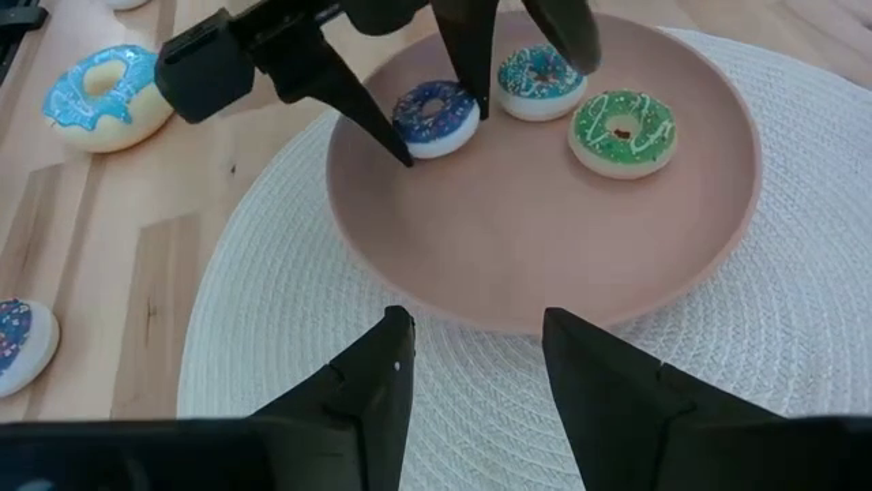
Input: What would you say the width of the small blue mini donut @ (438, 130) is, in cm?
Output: Approx. 3.9 cm.
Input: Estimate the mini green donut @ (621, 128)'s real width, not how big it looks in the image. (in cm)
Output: Approx. 4.8 cm.
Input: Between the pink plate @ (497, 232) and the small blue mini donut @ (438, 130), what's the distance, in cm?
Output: Approx. 5.9 cm.
